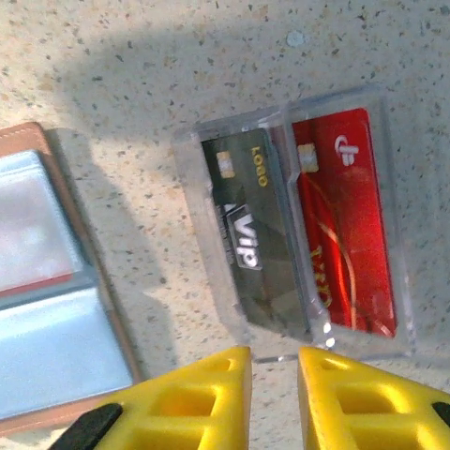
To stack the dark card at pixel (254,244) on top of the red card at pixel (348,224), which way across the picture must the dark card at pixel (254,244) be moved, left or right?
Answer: right
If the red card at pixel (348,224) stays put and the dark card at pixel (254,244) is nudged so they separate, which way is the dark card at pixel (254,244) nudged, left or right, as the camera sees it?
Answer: left
